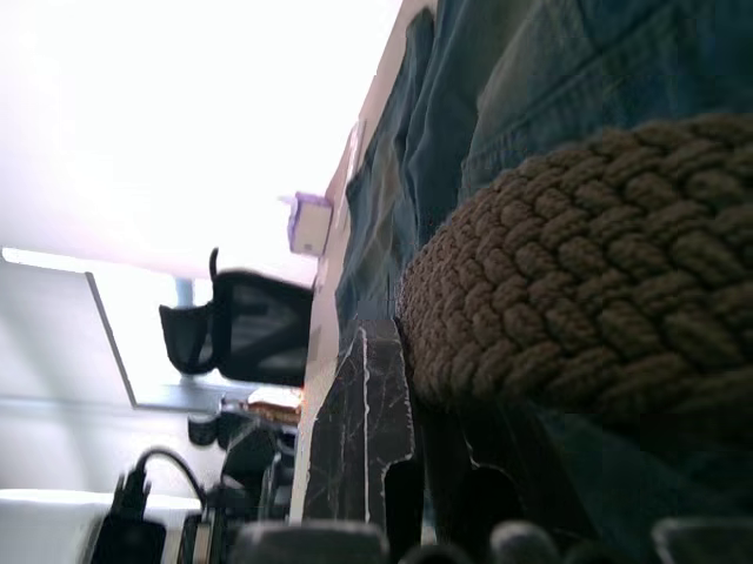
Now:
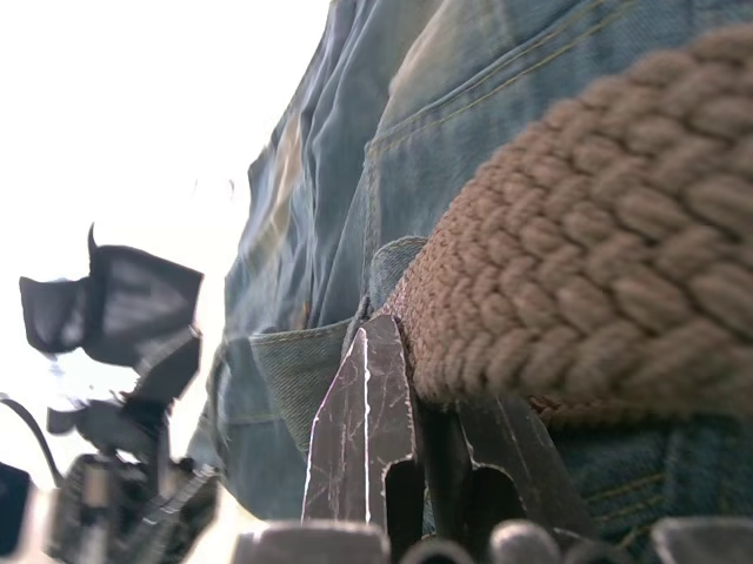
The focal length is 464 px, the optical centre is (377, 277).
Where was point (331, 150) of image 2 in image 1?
[427, 170]
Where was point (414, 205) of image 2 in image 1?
hidden
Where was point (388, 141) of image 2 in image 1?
[483, 158]
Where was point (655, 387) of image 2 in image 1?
on the gripper
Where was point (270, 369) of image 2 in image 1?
hidden
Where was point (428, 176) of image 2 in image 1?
hidden
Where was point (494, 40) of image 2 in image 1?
[577, 54]
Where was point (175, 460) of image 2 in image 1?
hidden
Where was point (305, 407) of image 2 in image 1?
hidden
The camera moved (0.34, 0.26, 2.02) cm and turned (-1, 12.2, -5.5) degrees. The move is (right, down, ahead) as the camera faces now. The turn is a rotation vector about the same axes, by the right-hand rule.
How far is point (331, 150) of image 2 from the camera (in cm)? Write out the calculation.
Match in image 1: (427, 170)
Lens distortion: small
Corrected for the turn = (427, 170) rotated by (1, -12.2, 5.5) degrees = (338, 162)
Shift in y = 162 − 150 = 12 px
Pixels from centre = 162 − 277 = -115 px
Depth = (focal length × move down − pixels from centre × move ahead) / shift = (464 × 0.26 − (-115) × 2.02) / 12 = (120.64 − (-232.3)) / 12 = 352.94 / 12 = 29.4 cm
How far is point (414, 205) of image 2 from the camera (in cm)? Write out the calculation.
Match in image 1: hidden, so can't triangulate
Depth ≈ 19.0 cm
